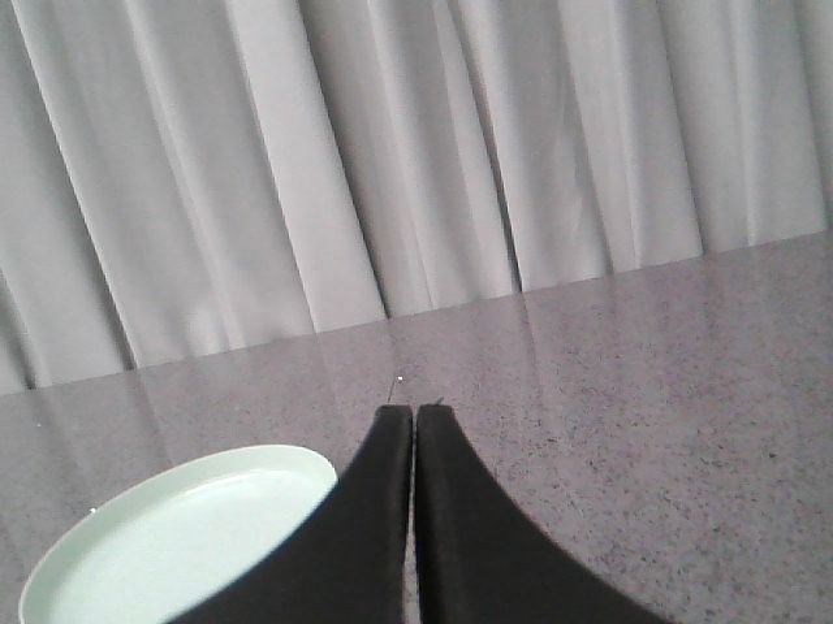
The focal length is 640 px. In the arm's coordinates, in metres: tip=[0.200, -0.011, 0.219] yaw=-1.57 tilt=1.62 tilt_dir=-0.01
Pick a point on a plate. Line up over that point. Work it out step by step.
Plate: at (171, 538)
Where the gripper would land: below the picture
Offset right in the picture ≈ -0.192 m
Offset up in the picture ≈ 0.238 m
Picture right, in the arm's axes = (cos(yaw), sin(yaw)) = (cos(-1.57), sin(-1.57)) = (0.001, -1.000)
Picture up, in the arm's axes = (-sin(yaw), cos(yaw)) = (1.000, 0.001)
Move = offset right · picture right + offset up · picture up = -0.192 · (0.001, -1.000) + 0.238 · (1.000, 0.001) = (0.238, 0.192) m
Target = tip + move = (0.200, -0.011) + (0.238, 0.192) = (0.438, 0.181) m
Length of the move = √(0.238² + 0.192²) = 0.306 m
Lined up to begin with (within 0.02 m)? 0.306 ≥ 0.02, so no
